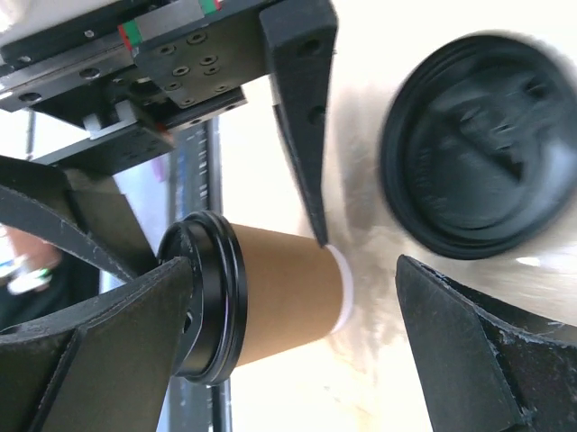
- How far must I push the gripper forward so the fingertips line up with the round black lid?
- Around 4 cm
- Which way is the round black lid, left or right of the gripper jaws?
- Right
